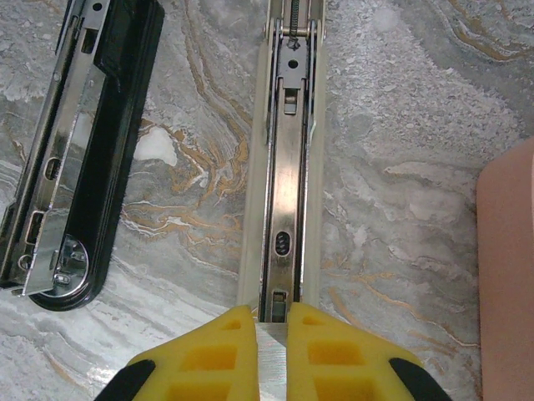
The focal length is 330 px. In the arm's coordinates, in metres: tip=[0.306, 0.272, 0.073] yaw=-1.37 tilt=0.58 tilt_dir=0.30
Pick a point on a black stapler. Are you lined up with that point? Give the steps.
Black stapler: pixel (83, 142)
Spot straight below the gripper: (275, 309)
Error right in the image ≈ -0.079 m
Error up in the image ≈ 0.066 m
Image right, in the arm's axes = (cos(yaw), sin(yaw)) = (cos(-1.37), sin(-1.37)) = (0.199, -0.980)
Image up, in the arm's axes = (-sin(yaw), cos(yaw)) = (0.980, 0.199)
Move = error right × image right + error up × image up = -0.079 × (0.199, -0.980) + 0.066 × (0.980, 0.199) = (0.049, 0.091) m
Goal = tip + move = (0.306, 0.272) + (0.049, 0.091) = (0.355, 0.363) m
Distance to move = √(0.049² + 0.091²) = 0.103 m
Lined up (within 0.02 m)? 0.103 ≥ 0.02, so no
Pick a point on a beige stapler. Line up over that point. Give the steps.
Beige stapler: pixel (288, 167)
Spot straight below the gripper: (275, 309)
Error right in the image ≈ 0.006 m
Error up in the image ≈ 0.051 m
Image right, in the arm's axes = (cos(yaw), sin(yaw)) = (cos(-1.37), sin(-1.37)) = (0.199, -0.980)
Image up, in the arm's axes = (-sin(yaw), cos(yaw)) = (0.980, 0.199)
Move = error right × image right + error up × image up = 0.006 × (0.199, -0.980) + 0.051 × (0.980, 0.199) = (0.051, 0.004) m
Goal = tip + move = (0.306, 0.272) + (0.051, 0.004) = (0.357, 0.276) m
Distance to move = √(0.051² + 0.004²) = 0.051 m
Lined up before moving (within 0.02 m)? 0.051 ≥ 0.02, so no
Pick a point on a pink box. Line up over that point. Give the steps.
Pink box: pixel (511, 276)
Spot straight below the gripper: (275, 309)
Error right in the image ≈ 0.085 m
Error up in the image ≈ 0.009 m
Image right, in the arm's axes = (cos(yaw), sin(yaw)) = (cos(-1.37), sin(-1.37)) = (0.199, -0.980)
Image up, in the arm's axes = (-sin(yaw), cos(yaw)) = (0.980, 0.199)
Move = error right × image right + error up × image up = 0.085 × (0.199, -0.980) + 0.009 × (0.980, 0.199) = (0.026, -0.082) m
Goal = tip + move = (0.306, 0.272) + (0.026, -0.082) = (0.332, 0.190) m
Distance to move = √(0.026² + (-0.082)²) = 0.086 m
Lined up before moving (within 0.02 m)? 0.086 ≥ 0.02, so no
